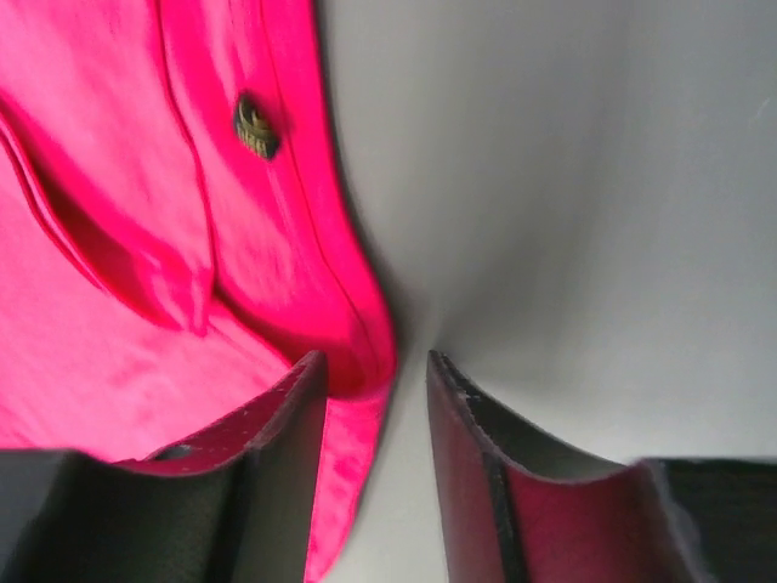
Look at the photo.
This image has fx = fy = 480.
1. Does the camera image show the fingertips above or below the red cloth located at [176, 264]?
In the camera image, the fingertips are below the red cloth located at [176, 264].
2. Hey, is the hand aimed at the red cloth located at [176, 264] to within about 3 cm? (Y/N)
N
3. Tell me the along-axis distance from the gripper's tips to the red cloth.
3.8 cm more.
